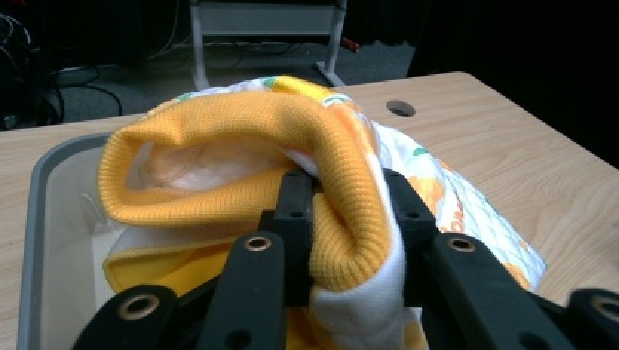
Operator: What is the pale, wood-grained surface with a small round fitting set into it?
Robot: It is a tabletop.
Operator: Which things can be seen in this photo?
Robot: A black gripper, a white and yellow patterned fabric item, a grey bin, a wooden table, metal furniture legs and some cables.
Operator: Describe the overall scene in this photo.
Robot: A black robotic gripper is holding a piece of white and yellow fabric with a ribbed yellow band over a light wooden table. Part of the fabric hangs over a grey bin on the left. The background is dark, with table legs and cables on the floor.
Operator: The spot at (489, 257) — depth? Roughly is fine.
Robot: about 7 cm
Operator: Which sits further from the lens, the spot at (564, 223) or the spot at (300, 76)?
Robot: the spot at (300, 76)
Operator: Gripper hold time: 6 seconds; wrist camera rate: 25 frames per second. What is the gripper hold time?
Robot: 6 seconds
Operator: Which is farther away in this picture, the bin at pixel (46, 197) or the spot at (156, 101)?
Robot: the spot at (156, 101)
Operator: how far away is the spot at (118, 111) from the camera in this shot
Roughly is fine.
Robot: about 138 cm
